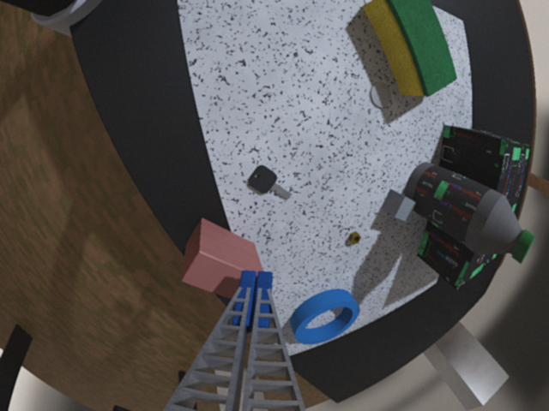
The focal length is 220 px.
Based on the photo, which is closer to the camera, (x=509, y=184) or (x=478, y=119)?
(x=509, y=184)

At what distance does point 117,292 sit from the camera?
90.9cm

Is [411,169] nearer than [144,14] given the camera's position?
No

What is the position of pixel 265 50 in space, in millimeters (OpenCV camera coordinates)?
(-7, -120, 141)

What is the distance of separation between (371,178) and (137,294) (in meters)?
1.21

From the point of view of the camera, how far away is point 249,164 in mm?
177

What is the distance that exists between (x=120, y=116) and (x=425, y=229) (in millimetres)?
391

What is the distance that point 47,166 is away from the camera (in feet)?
1.90

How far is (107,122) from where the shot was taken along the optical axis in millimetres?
131

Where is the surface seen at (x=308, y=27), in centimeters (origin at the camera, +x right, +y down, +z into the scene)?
(2.8, -14.7, 13.9)

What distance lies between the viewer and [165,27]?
0.11 meters

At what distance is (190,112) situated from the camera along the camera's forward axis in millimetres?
148

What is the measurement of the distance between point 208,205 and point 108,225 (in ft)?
2.93

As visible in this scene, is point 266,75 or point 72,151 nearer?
point 266,75

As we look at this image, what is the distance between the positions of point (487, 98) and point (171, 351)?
6.270 ft

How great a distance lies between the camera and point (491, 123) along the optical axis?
244 mm

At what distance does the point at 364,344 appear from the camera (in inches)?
15.78
